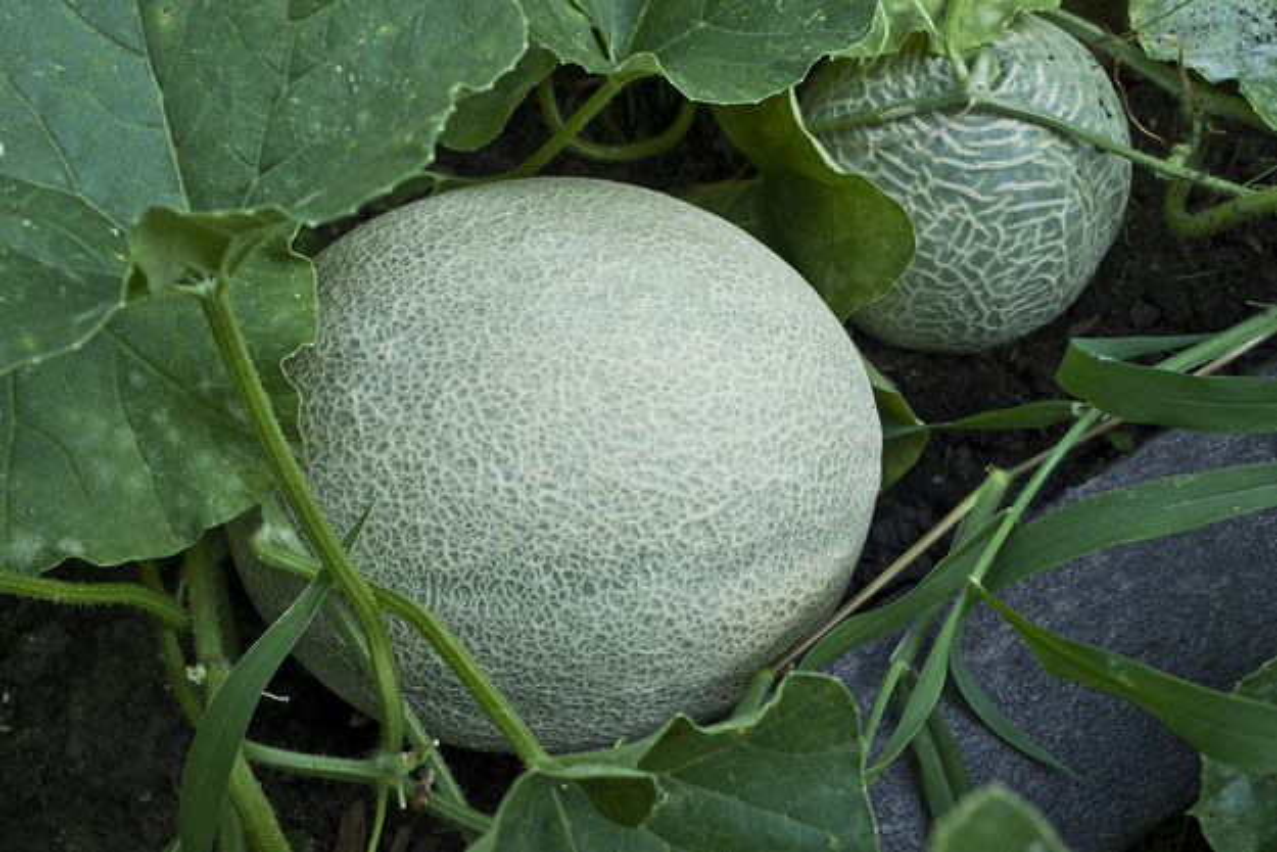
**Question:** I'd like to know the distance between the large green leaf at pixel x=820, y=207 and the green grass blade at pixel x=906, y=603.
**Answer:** I'd say 13 cm.

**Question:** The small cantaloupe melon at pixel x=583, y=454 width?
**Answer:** It's about 15 cm across.

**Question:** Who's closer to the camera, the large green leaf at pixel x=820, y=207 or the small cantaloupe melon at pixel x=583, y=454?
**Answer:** Looks like the small cantaloupe melon.

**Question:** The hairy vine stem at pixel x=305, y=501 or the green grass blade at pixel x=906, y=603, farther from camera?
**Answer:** The more distant is the green grass blade.

